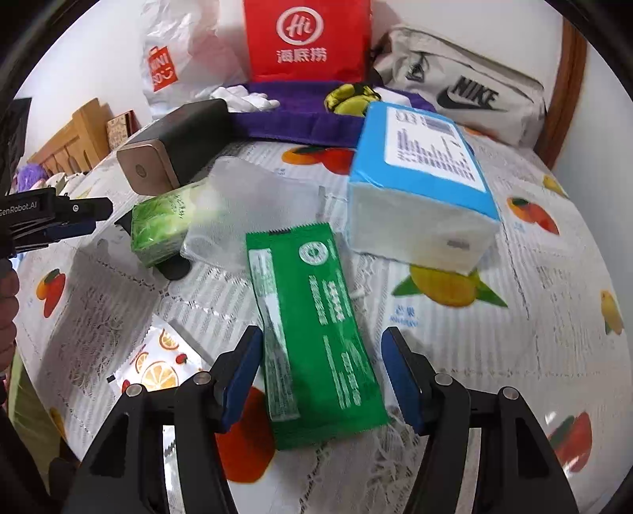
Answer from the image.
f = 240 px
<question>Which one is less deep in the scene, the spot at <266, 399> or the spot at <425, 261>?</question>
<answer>the spot at <266, 399></answer>
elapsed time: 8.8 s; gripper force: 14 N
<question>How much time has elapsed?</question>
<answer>The elapsed time is 8.8 s.</answer>
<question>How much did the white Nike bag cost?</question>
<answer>Can't tell from the photo.</answer>
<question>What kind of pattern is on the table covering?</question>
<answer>Fruit over newspaper-style print.</answer>
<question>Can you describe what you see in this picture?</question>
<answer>A cluttered table with a fruit-and-newsprint patterned cover holds a green packet, a blue and white package, a dark speaker-like box and several bags, with black gripper jaws reaching in from the bottom.</answer>
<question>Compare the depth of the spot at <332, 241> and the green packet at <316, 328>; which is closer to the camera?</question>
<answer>the green packet at <316, 328></answer>
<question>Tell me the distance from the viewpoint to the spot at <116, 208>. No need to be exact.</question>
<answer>approximately 20 centimeters</answer>
